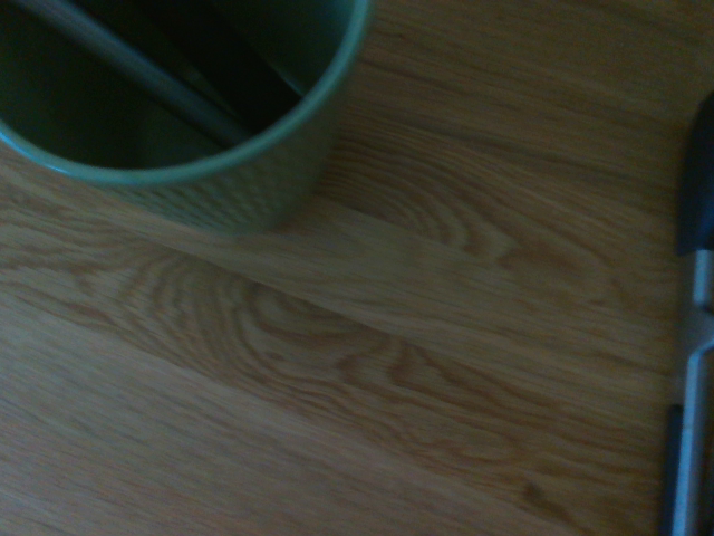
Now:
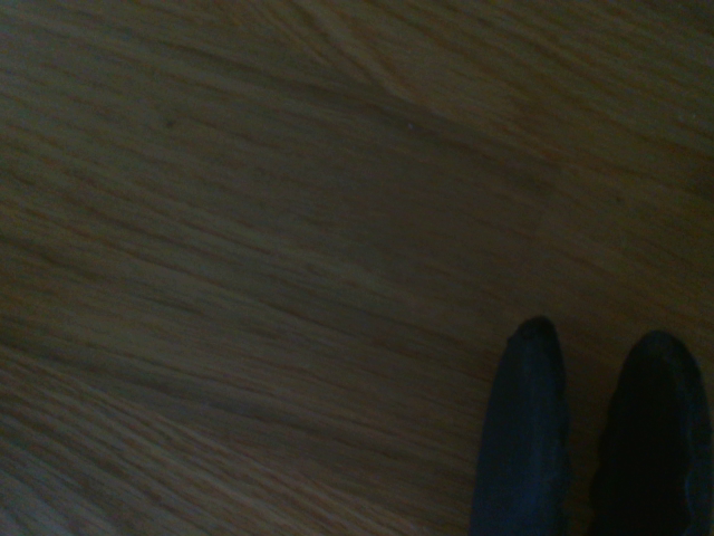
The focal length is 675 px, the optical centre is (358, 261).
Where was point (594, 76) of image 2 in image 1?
out of view
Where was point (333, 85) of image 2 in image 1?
out of view
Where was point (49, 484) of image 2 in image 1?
[447, 193]
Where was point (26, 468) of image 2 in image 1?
[435, 186]
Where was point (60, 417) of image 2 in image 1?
[450, 161]
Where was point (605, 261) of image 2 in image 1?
out of view
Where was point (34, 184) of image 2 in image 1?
[427, 50]
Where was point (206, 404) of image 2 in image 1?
[524, 155]
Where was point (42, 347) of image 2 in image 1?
[439, 128]
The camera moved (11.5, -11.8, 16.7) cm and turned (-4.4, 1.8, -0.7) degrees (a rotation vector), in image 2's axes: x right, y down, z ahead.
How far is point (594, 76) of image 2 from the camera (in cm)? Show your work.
Match in image 1: out of view, so can't triangulate
Depth by eye ≈ 19.3 cm
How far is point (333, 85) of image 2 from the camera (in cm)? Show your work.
Match in image 1: out of view, so can't triangulate
Depth by eye ≈ 19.2 cm
